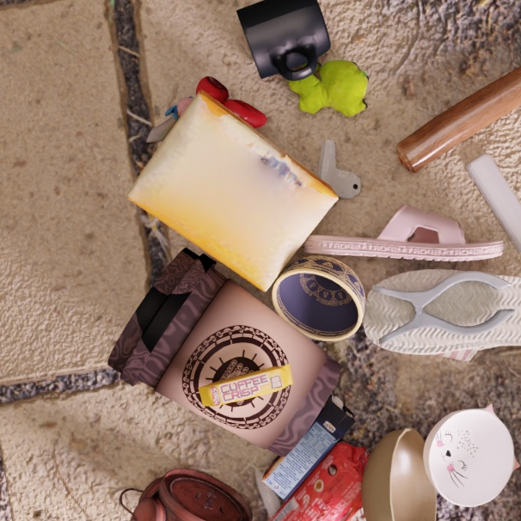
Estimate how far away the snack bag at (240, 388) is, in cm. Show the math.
Edge pixels: (200, 398), (292, 375)
Real span ≈ 10.0 cm
Apparent span = √((292 - 200)² + (398 - 375)²) = 95 px
Focal length ≈ 790 px
Distance = focal length · real span / apparent span = 790 · 10.0 / 95 = 83.2 cm
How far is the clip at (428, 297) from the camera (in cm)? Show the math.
Edge pixels: (380, 293), (503, 279)
Real span ≈ 14.5 cm
Apparent span = √((503 - 380)² + (293 - 279)²) = 124 px
Distance = focal length · real span / apparent span = 790 · 14.5 / 124 = 92.4 cm
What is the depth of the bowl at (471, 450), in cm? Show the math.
Edge pixels: (471, 409), (471, 507)
Real span ≈ 11.9 cm
Apparent span = 507 - 409 = 98 px
Distance = focal length · real span / apparent span = 790 · 11.9 / 98 = 95.9 cm
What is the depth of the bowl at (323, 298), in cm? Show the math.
Edge pixels: (270, 297), (365, 297)
Real span ≈ 11.4 cm
Apparent span = 365 - 270 = 95 px
Distance = focal length · real span / apparent span = 790 · 11.4 / 95 = 94.8 cm
